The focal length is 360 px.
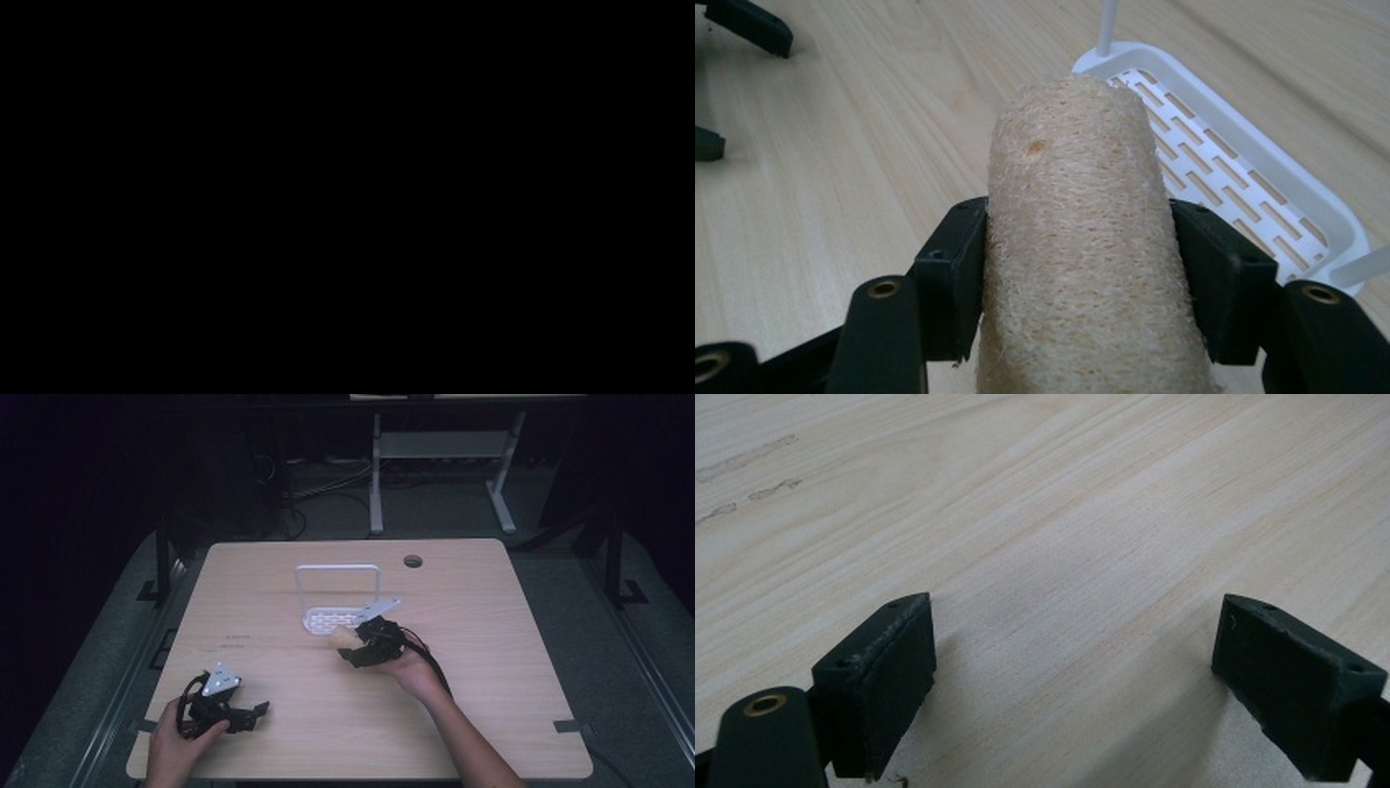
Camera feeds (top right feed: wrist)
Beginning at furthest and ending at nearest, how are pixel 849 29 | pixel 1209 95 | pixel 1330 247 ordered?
pixel 849 29 → pixel 1209 95 → pixel 1330 247

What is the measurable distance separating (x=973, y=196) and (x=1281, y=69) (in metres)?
0.201

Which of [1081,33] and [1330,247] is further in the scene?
[1081,33]

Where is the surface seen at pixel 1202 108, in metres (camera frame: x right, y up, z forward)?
(0.088, 0.048, 0.193)

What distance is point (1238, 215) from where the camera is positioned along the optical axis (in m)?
0.167

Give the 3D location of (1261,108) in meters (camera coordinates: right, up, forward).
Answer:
(0.126, 0.051, 0.202)

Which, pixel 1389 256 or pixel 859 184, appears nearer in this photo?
pixel 1389 256

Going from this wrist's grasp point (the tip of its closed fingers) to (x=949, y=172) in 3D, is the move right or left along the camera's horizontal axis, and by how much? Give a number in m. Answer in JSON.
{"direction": "left", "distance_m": 0.056}

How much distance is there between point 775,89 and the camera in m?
0.217

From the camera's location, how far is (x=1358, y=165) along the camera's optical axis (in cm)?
18.2

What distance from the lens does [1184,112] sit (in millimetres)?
199

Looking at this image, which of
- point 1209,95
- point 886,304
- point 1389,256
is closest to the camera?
point 886,304

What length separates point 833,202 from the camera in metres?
0.176

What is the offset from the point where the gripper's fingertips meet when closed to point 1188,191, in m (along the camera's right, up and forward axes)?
(0.064, 0.012, 0.062)

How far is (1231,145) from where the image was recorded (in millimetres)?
186

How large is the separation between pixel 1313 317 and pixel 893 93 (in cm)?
22.0

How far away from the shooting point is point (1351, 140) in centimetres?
19.0

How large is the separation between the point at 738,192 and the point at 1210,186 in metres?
0.239

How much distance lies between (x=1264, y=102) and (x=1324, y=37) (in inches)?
3.13

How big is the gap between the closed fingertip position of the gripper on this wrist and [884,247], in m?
0.097

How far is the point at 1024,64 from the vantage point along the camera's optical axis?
0.222 meters

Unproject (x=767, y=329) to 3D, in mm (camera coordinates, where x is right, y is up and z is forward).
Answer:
(-114, -55, 147)

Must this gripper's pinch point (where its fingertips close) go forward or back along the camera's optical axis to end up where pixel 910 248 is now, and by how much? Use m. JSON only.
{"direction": "forward", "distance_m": 0.051}

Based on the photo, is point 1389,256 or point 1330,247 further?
point 1330,247

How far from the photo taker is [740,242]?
167 millimetres

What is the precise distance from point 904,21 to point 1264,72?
0.238 m

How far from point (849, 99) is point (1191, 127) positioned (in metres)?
0.197
